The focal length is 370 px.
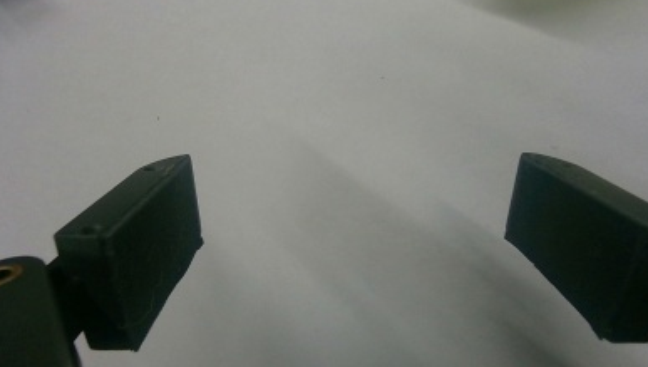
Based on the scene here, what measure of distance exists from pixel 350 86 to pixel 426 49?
37 millimetres

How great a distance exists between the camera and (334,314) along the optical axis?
11.9 centimetres

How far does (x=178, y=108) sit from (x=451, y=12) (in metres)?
0.137

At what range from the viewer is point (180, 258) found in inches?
3.35

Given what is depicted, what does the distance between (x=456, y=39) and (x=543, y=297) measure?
0.355 ft

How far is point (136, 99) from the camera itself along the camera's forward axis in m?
0.192

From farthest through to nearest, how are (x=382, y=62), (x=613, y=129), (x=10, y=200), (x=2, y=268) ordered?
1. (x=10, y=200)
2. (x=382, y=62)
3. (x=613, y=129)
4. (x=2, y=268)

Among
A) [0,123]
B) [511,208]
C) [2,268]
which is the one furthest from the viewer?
[0,123]

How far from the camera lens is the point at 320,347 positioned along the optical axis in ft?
0.380

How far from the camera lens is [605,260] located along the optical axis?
6.8cm

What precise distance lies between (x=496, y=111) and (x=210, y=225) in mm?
120

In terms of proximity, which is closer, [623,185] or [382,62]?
[623,185]

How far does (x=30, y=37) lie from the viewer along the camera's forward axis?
251 millimetres

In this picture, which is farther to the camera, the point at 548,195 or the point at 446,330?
the point at 446,330

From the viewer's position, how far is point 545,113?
131 mm

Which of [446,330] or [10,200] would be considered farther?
[10,200]

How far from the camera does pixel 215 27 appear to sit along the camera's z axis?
20.0 cm

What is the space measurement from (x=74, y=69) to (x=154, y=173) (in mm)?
189

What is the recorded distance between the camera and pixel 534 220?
0.281 ft

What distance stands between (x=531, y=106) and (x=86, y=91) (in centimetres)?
22.6

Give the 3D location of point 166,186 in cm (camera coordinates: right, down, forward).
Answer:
(-3.4, 0.1, 8.0)

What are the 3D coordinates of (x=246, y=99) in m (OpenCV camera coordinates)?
(-0.036, -0.039, 0.171)

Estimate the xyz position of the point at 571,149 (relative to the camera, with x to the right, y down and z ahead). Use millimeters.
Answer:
(85, -11, 123)
